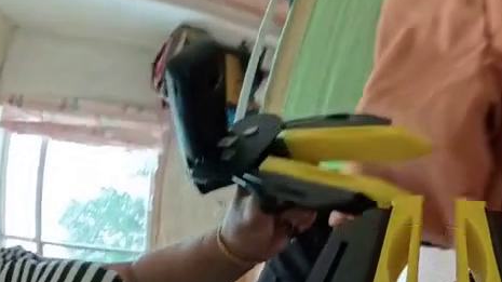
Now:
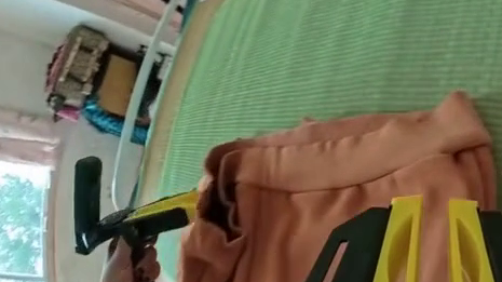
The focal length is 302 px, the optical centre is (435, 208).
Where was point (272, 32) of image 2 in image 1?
out of view
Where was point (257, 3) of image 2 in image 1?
out of view
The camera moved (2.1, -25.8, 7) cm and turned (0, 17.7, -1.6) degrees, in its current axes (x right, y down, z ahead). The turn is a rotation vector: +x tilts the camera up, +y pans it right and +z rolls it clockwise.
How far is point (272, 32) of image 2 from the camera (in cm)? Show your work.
Same point in image 1: out of view, so can't triangulate
Depth by eye ~ 42.6 cm
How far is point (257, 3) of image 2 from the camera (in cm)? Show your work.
Same point in image 1: out of view, so can't triangulate
Depth by eye ~ 48.0 cm
